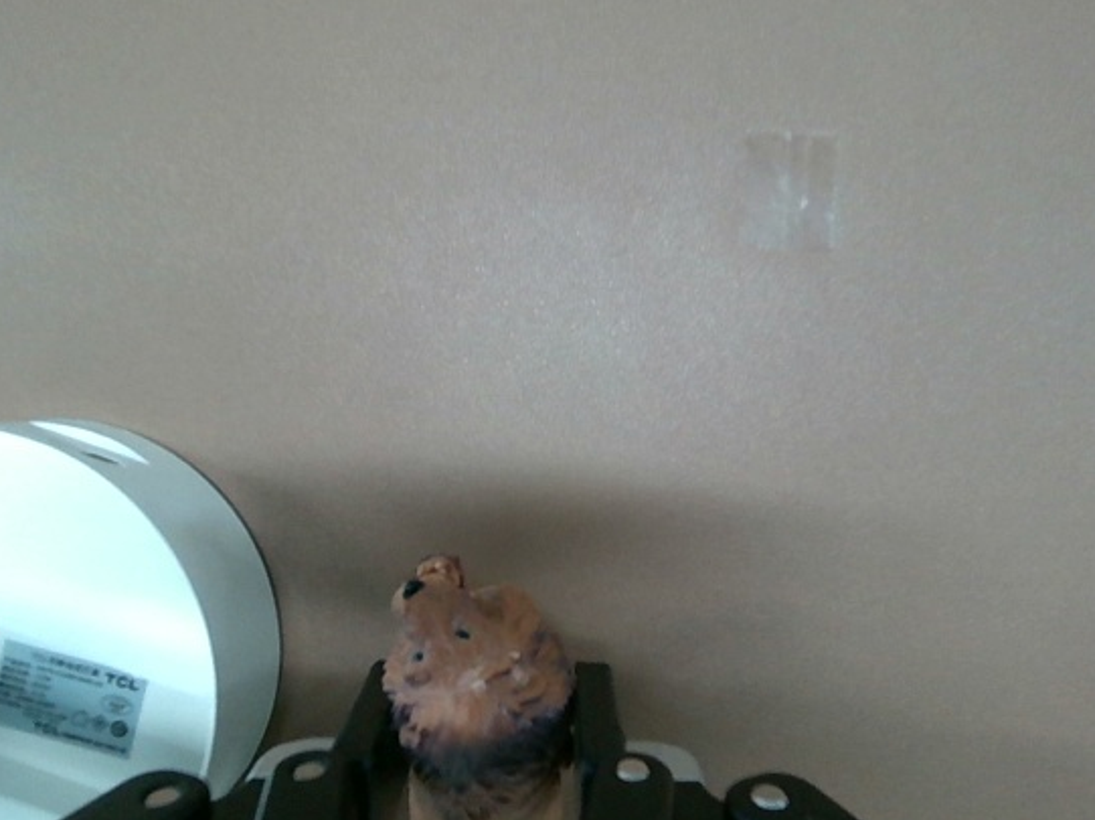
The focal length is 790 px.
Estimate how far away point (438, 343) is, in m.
0.199
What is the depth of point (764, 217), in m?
0.196
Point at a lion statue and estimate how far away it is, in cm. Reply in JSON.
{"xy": [472, 669], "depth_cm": 13.2}
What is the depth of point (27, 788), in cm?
17.4
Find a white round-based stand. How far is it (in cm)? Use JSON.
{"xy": [67, 606], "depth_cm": 17.2}
